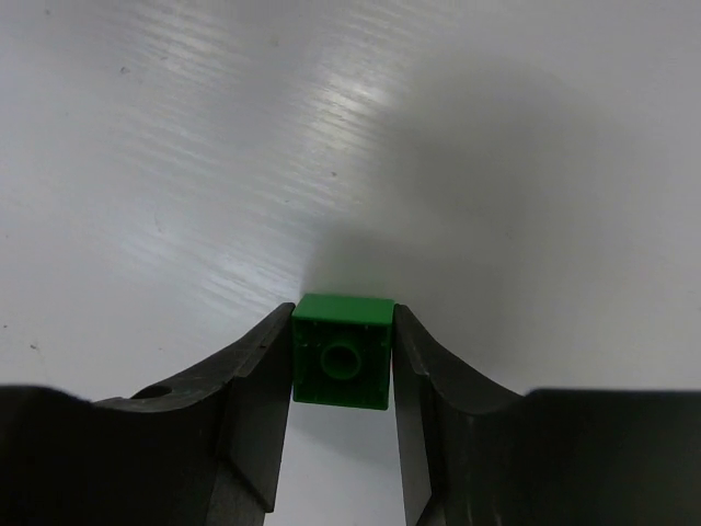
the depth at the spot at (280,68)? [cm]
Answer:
14.0cm or so.
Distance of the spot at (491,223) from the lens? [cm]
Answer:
The spot at (491,223) sits about 14.7cm away.
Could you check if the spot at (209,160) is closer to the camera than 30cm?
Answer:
yes
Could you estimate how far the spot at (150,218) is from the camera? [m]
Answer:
0.158m.
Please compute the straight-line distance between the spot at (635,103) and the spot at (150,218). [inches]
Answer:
Looks like 6.6in.
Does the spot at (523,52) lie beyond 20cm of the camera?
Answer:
no
